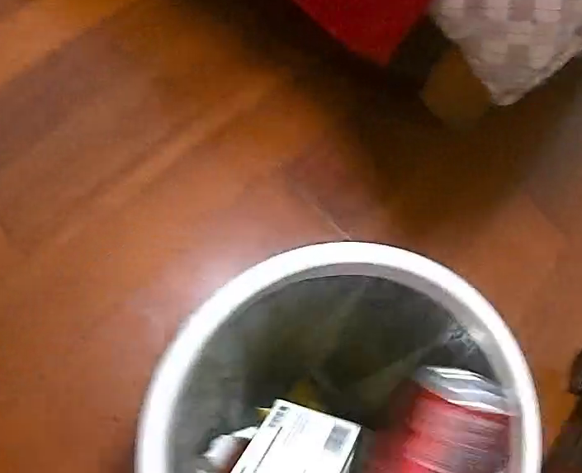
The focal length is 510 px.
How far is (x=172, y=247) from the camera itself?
0.56 meters

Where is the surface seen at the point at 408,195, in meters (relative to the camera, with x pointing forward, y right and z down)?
(0.666, 0.157, -0.058)

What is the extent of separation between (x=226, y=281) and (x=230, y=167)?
0.15 metres

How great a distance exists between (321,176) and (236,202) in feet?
0.39

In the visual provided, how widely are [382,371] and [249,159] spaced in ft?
1.09

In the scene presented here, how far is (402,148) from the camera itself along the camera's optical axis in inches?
27.41

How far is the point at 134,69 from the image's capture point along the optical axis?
65.4cm

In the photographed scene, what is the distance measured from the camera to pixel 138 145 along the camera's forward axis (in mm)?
607

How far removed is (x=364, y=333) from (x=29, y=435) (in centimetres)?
35.8

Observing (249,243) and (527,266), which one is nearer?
(249,243)

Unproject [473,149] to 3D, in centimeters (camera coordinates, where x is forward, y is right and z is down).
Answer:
(73.2, 27.9, -13.8)

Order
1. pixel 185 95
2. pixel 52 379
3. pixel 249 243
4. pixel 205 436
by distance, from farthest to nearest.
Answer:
pixel 185 95 > pixel 249 243 > pixel 52 379 > pixel 205 436

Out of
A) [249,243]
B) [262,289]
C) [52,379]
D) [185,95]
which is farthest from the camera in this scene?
[185,95]

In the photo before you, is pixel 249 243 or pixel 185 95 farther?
pixel 185 95

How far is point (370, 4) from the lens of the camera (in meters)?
0.58

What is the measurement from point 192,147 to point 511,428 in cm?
48.3

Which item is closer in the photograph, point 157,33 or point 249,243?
point 249,243

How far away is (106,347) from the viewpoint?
19.77 inches

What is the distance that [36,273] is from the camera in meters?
0.52

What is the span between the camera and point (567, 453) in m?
0.53

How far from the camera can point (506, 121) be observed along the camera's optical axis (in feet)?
2.56

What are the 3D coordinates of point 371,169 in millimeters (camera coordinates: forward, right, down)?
(669, 108, -90)

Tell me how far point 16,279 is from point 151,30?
41.5 cm
